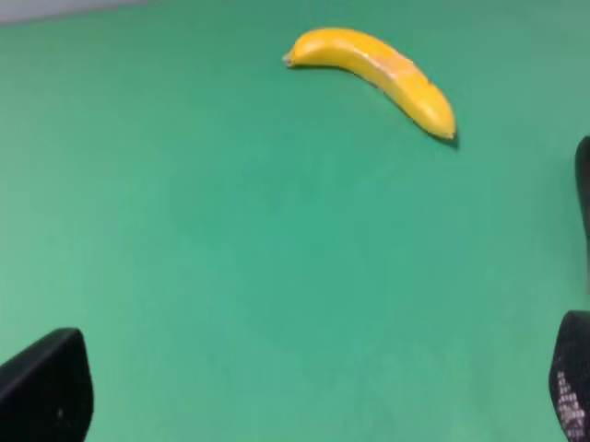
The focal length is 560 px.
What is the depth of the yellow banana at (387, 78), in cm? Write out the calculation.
Real size ≈ 16.8 cm
Endpoints: (300, 37), (453, 109)
Size in pixels = sqrt((453 - 300)^2 + (109 - 37)^2) = 169 px
Distance = focal length * real size / size in pixels = 560 * 16.8 / 169 = 55.7 cm
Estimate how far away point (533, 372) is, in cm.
39.2
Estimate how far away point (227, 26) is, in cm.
59.8
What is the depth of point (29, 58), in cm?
55.1
